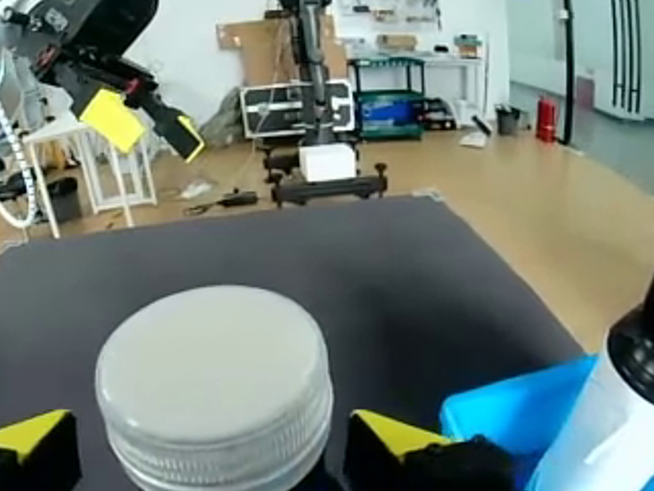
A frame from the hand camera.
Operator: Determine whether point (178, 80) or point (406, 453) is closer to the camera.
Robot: point (406, 453)
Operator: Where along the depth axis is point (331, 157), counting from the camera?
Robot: approximately 2.44 meters
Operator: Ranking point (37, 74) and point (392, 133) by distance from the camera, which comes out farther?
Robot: point (392, 133)
